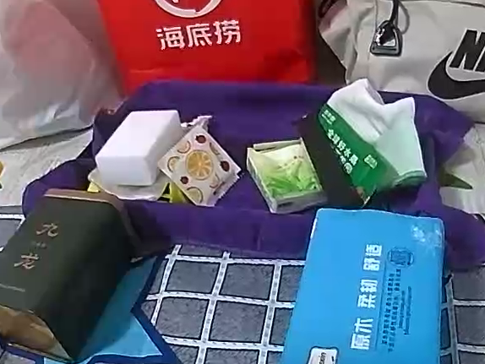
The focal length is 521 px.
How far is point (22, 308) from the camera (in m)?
0.314
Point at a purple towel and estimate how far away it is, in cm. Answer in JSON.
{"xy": [230, 221], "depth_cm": 39.5}
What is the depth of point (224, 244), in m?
0.412
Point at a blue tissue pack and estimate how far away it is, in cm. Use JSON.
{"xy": [363, 330], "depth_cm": 28.1}
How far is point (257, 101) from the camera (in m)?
0.545
